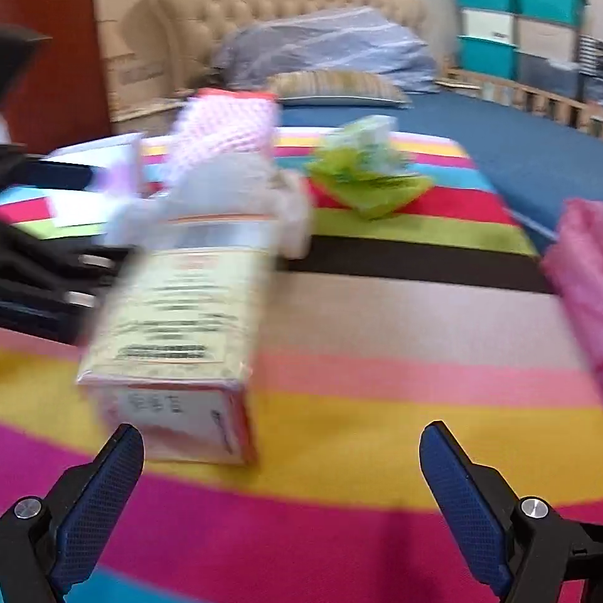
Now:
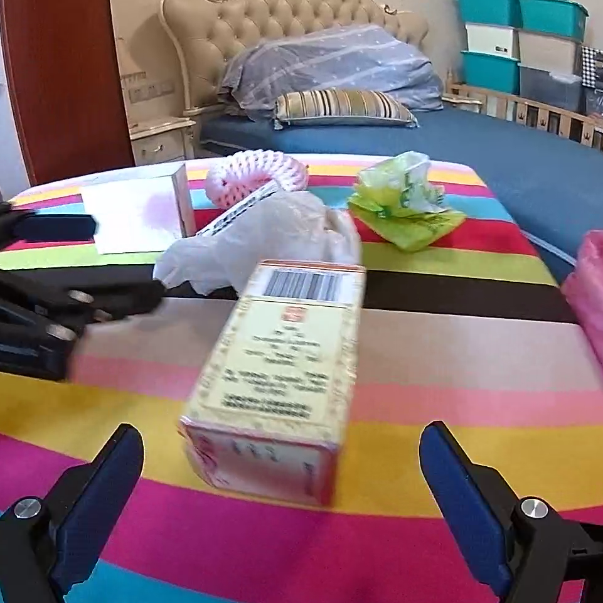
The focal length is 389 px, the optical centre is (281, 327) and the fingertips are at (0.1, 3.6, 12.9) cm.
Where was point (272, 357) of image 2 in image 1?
[176, 304]
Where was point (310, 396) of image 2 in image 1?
[210, 336]
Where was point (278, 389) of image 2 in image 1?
[180, 334]
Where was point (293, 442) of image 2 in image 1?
[193, 385]
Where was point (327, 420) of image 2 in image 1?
[227, 357]
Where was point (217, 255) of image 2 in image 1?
[159, 216]
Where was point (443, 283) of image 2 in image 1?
[405, 249]
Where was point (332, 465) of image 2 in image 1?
[242, 412]
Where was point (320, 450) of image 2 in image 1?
[223, 391]
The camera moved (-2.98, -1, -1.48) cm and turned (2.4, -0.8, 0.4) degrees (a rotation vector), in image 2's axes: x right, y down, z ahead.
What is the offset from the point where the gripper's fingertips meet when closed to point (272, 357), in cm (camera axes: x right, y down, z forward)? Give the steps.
Same point in image 1: (176, 304)
Lens distortion: small
Corrected for the turn = (176, 304) rotated by (-2.4, 0.8, -0.4) degrees = (182, 321)
Parallax in x = 182 - 272 = -90 px
Pixels from centre = 182 - 281 = -99 px
Depth = (focal length · move right - pixels from centre · move ahead) / parallax = (389 · (-2.98) - (-99) · (-1.48)) / (-90) = (-1159.22 - 146.52) / (-90) = -1305.74 / (-90) = 14.5 cm
Right of the camera = (x - centre x) · depth / focal length = (272 - 281) · 14.5 / 389 = -0.3 cm
Down from the camera = (y - centre y) · depth / focal length = (357 - 327) · 14.5 / 389 = 1.1 cm
From the fingertips = (right, down, depth) - fingertips = (-0.3, 1.1, 14.5) - (0.1, 3.6, 12.9) = (-0.4, -2.5, 1.6) cm
Between the fingers? no
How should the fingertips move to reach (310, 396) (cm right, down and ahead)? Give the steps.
Same point in image 1: (210, 336)
Lens distortion: small
Corrected for the turn = (210, 336) rotated by (-2.4, 0.8, -0.4) degrees = (216, 353)
Parallax in x = 216 - 310 = -94 px
Pixels from centre = 216 - 281 = -65 px
Depth = (focal length · move right - pixels from centre · move ahead) / parallax = (389 · (-2.98) - (-65) · (-1.48)) / (-94) = (-1159.22 - 96.2) / (-94) = -1255.42 / (-94) = 13.4 cm
Right of the camera = (x - centre x) · depth / focal length = (310 - 281) · 13.4 / 389 = 1.0 cm
Down from the camera = (y - centre y) · depth / focal length = (396 - 327) · 13.4 / 389 = 2.4 cm
From the fingertips = (right, down, depth) - fingertips = (1.0, 2.4, 13.4) - (0.1, 3.6, 12.9) = (0.9, -1.2, 0.5) cm
Between the fingers? maybe
